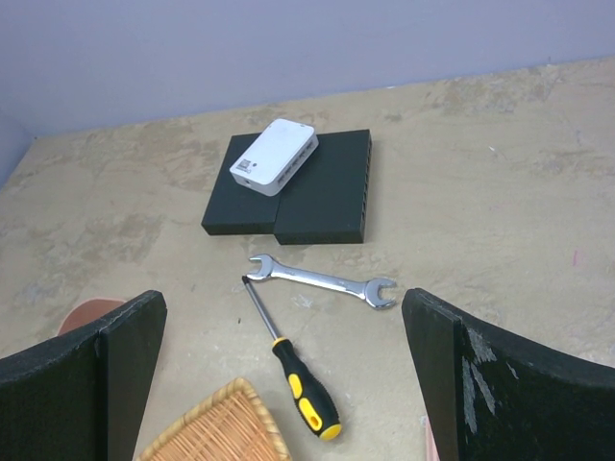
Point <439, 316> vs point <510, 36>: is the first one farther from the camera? No.
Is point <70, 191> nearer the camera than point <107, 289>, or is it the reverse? Point <107, 289>.
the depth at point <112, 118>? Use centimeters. 75.3cm.
